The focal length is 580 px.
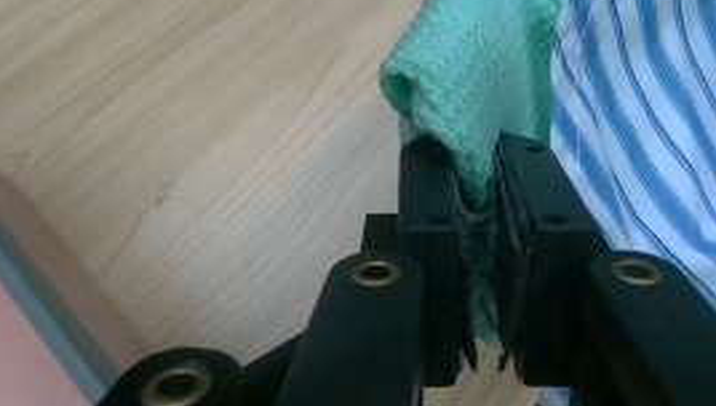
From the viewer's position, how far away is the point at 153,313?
0.782 feet

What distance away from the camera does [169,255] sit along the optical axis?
0.247m

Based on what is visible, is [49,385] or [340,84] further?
[340,84]

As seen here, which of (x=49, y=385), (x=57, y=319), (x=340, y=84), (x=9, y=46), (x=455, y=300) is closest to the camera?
(x=455, y=300)

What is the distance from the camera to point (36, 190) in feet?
0.874

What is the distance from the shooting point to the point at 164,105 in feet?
0.907

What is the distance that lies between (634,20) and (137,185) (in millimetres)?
214

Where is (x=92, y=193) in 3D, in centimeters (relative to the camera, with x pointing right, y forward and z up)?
(-11.2, 26.3, 0.4)

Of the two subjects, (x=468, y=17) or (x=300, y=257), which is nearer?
(x=468, y=17)

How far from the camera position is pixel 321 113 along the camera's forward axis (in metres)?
0.264

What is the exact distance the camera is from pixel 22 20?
30.6 centimetres

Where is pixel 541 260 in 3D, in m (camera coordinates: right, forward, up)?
(0.025, 0.076, -0.008)

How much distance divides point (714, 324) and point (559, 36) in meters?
0.071

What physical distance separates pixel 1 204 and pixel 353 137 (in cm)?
12.9

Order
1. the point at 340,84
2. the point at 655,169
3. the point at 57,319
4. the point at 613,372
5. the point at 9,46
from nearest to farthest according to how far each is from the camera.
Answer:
the point at 613,372 < the point at 655,169 < the point at 57,319 < the point at 340,84 < the point at 9,46

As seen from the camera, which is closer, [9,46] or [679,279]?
[679,279]

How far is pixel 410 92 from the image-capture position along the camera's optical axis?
0.101 m

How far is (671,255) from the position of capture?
0.107 meters

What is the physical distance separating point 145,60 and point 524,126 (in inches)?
8.83

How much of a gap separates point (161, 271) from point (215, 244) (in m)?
0.023

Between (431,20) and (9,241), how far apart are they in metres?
0.128

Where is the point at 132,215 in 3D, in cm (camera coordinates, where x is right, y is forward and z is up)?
(-9.3, 25.6, -0.5)

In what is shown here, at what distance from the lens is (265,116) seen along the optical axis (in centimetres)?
26.7
